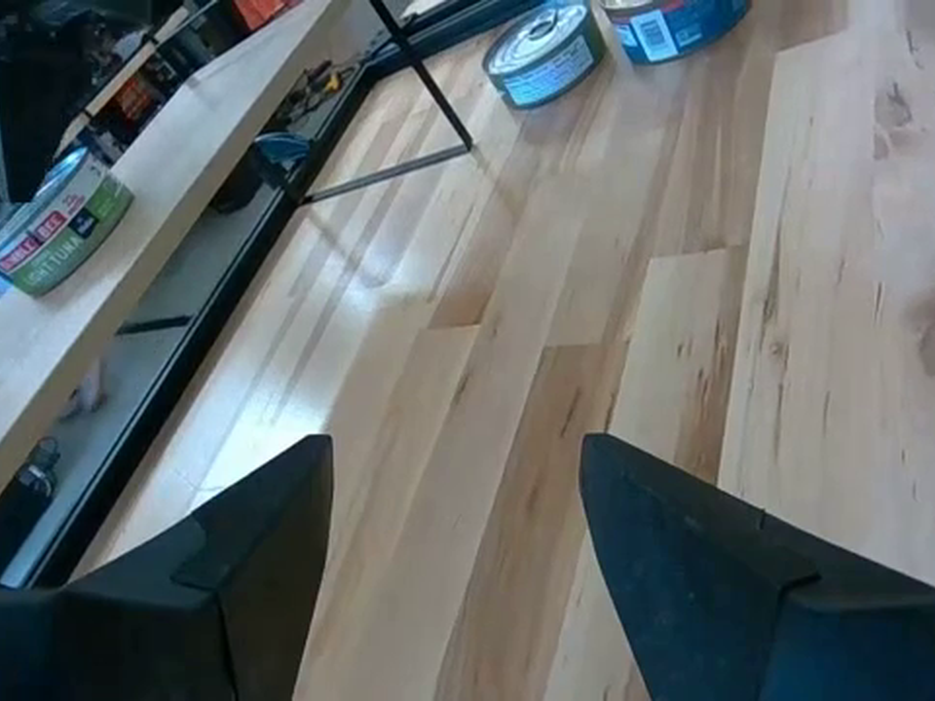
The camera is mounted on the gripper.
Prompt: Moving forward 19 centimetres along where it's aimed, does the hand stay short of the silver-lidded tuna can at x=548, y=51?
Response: Yes.

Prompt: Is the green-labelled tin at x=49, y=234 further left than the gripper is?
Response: Yes.

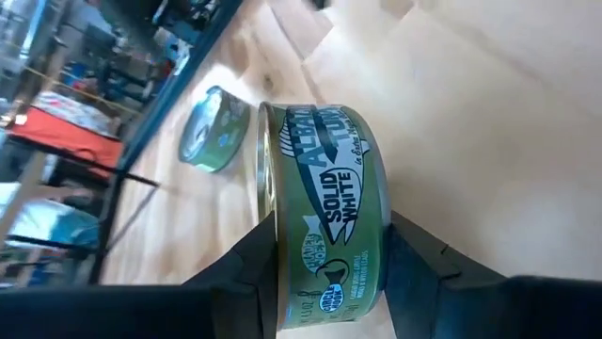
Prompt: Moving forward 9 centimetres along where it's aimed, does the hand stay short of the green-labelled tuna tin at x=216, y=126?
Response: Yes.

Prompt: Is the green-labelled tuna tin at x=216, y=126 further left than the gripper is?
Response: Yes.

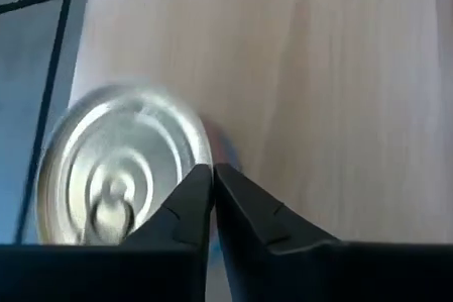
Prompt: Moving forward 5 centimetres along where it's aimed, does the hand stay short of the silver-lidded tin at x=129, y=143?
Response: No.

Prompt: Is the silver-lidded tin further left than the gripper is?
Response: Yes.

